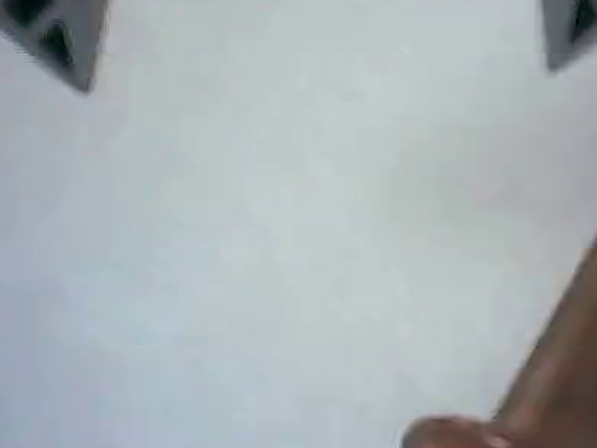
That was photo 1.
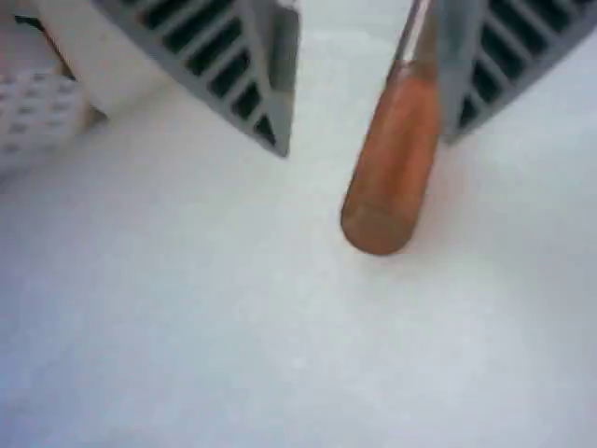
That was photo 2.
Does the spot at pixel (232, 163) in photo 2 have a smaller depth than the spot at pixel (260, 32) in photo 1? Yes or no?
No

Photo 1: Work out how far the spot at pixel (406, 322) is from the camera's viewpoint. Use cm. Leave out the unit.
19

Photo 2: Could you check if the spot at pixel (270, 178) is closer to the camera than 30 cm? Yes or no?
Yes

